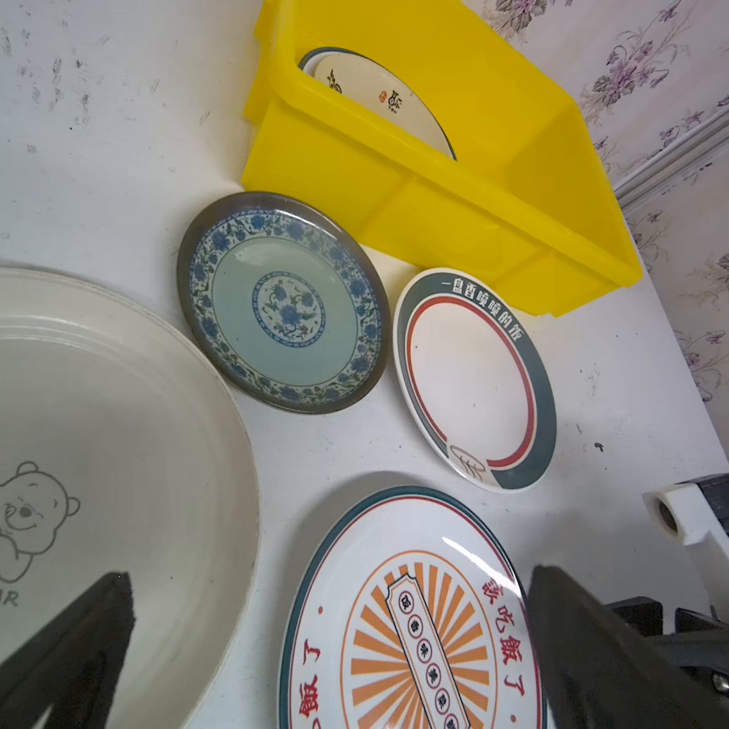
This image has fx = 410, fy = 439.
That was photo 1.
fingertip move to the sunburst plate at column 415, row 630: right by 4.9 cm; down by 15.2 cm; forward by 8.5 cm
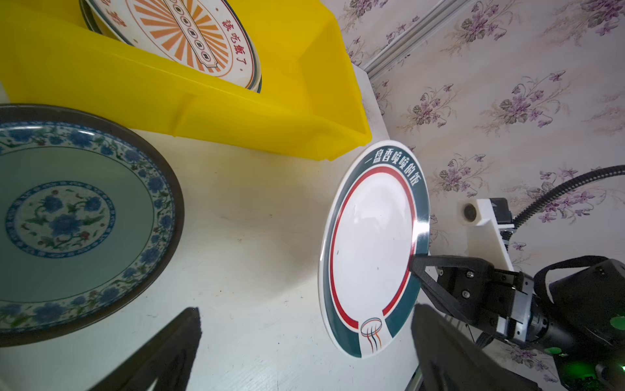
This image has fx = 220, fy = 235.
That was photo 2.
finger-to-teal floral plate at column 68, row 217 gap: 19.2 cm
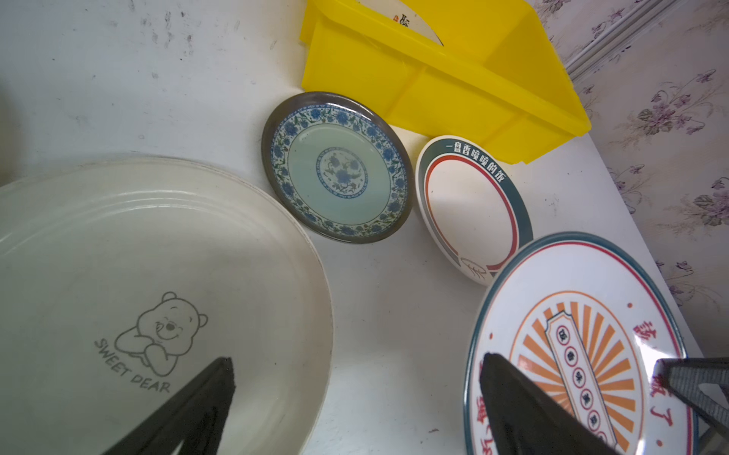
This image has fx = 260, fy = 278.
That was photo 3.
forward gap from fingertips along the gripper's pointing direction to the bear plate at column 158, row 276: 7.0 cm
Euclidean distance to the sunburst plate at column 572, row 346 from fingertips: 15.5 cm
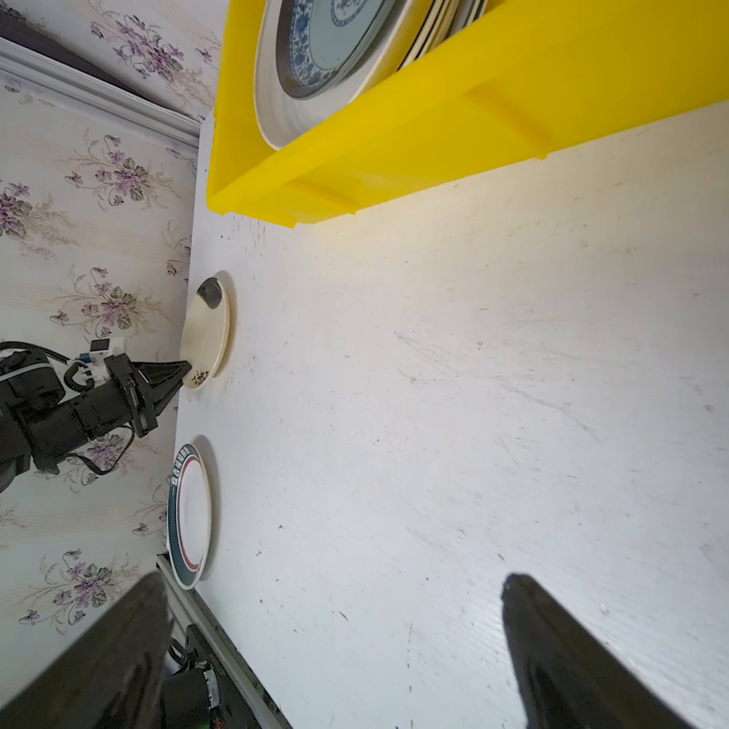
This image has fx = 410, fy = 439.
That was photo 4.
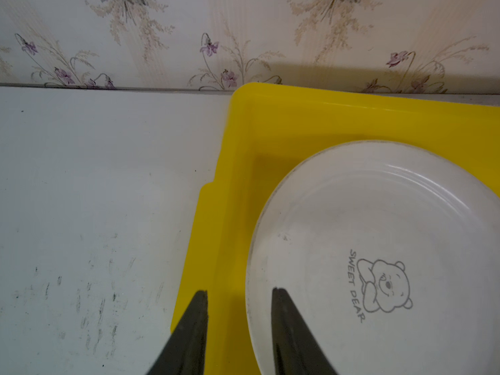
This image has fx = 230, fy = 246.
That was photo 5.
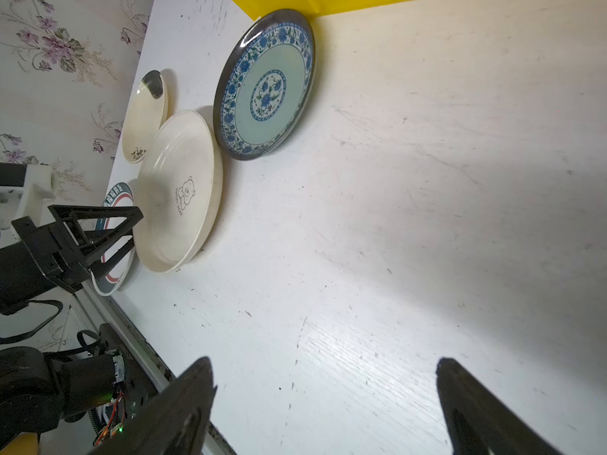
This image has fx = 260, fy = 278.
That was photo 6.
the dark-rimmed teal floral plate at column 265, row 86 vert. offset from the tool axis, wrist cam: up by 8.9 cm
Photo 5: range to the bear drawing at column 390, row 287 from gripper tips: 14.3 cm
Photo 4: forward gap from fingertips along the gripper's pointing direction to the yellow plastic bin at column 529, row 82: 11.0 cm
